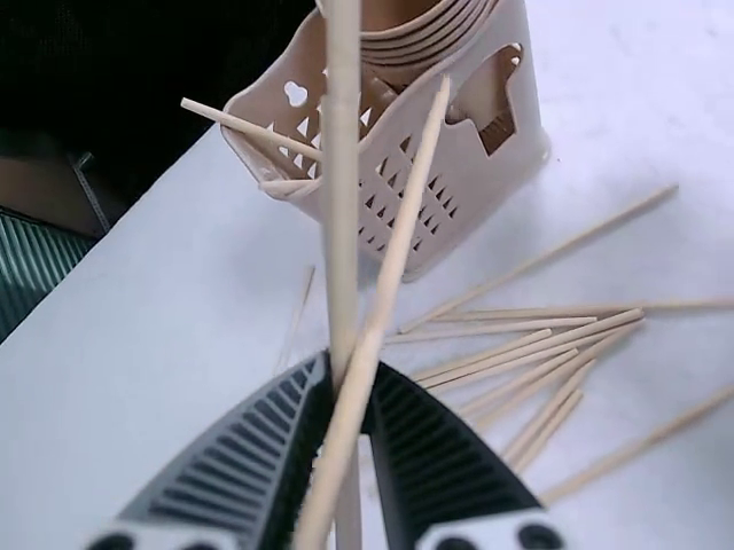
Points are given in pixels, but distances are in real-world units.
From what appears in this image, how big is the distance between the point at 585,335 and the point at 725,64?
0.620ft

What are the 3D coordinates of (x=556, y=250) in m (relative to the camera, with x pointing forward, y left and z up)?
(0.330, -0.120, 0.017)

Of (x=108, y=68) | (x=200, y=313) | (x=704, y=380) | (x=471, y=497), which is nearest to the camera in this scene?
(x=471, y=497)

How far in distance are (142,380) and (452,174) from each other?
33.0cm

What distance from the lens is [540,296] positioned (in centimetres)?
32.9

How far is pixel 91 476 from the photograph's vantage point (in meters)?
0.45

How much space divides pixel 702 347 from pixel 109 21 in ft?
1.95

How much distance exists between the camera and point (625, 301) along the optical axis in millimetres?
307

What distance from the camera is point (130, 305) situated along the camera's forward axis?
0.49 m

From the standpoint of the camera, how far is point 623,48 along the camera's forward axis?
0.35 meters

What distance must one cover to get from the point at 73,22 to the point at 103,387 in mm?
359

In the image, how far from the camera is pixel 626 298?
1.010 ft

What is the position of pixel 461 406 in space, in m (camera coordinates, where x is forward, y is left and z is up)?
(0.332, -0.060, -0.083)

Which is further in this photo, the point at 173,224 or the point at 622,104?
the point at 173,224

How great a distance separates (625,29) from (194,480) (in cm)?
38.9

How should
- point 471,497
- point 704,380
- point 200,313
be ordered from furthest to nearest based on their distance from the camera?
point 200,313, point 704,380, point 471,497

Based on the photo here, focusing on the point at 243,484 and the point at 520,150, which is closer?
the point at 243,484

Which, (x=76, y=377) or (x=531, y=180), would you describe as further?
(x=76, y=377)

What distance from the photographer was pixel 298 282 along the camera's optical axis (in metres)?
0.41

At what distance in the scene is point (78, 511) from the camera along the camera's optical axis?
44.8 cm

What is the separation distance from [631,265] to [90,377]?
46.5 cm

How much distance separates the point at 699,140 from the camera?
31.3 cm

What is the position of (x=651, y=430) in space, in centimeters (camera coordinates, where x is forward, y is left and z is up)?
(28.5, -15.6, -8.4)
